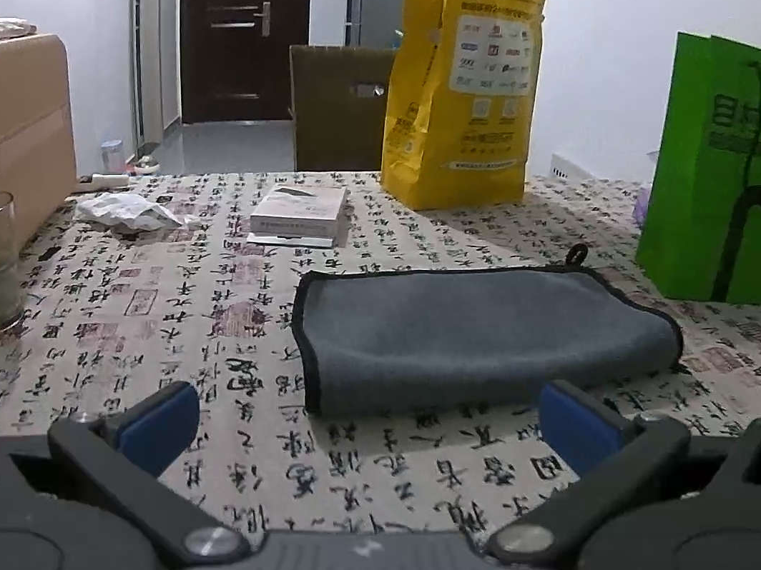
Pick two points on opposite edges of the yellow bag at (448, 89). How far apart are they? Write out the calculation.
Real size: about 19.0 cm
Opposite edges: (389, 82), (533, 100)
Size in the image = sqrt((533 - 389)^2 + (100 - 82)^2) = 145 px
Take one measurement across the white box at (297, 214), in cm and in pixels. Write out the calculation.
Real size: about 10.0 cm
Opposite edges: (252, 211), (341, 217)
Size in the image = sqrt((341 - 252)^2 + (217 - 211)^2) = 89 px
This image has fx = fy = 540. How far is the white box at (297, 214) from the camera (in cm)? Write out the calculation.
Depth = focal length * real size / size in the image = 540 * 10.0 / 89 = 60.7 cm
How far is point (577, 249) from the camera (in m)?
0.544
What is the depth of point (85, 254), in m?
0.511
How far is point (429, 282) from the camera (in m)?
0.472
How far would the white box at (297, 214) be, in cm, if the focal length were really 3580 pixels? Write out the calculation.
Depth = focal length * real size / size in the image = 3580 * 10.0 / 89 = 402.2 cm
